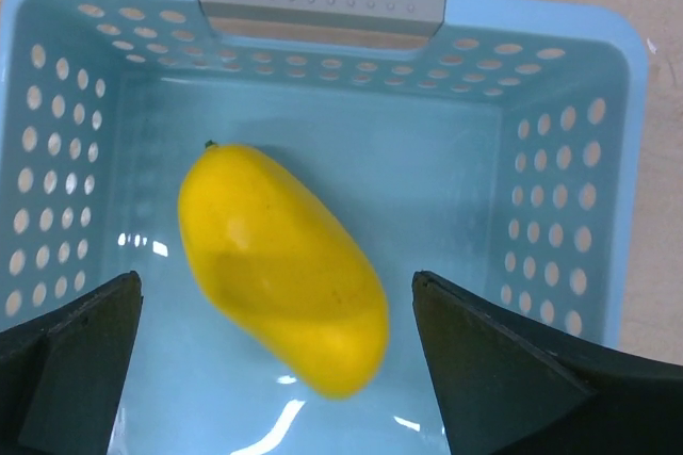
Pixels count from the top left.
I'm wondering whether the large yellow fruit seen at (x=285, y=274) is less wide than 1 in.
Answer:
Nope.
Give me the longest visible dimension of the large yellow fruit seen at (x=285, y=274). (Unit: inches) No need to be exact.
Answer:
4 in.
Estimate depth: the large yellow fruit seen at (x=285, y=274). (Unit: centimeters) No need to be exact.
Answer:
18 cm.
